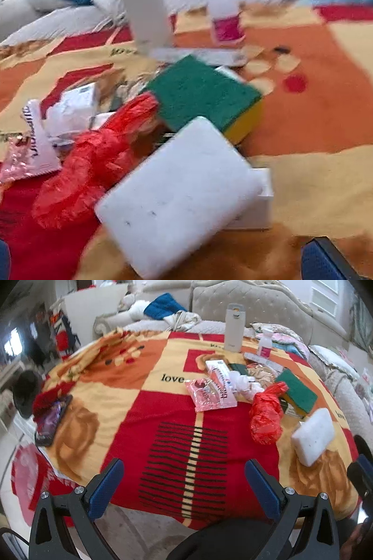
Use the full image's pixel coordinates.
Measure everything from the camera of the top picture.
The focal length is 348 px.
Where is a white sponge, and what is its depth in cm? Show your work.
Position in the image: (182, 198)
Edge pixels: (121, 248), (235, 150)
Size in pixels = √((235 - 121)² + (248 - 150)²) = 150 px
Real size ≈ 8.7 cm
Distance = focal length × real size / size in pixels = 348 × 8.7 / 150 = 20.2 cm
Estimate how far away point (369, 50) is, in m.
0.38
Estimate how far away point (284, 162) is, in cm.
26.3
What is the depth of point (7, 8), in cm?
181.2
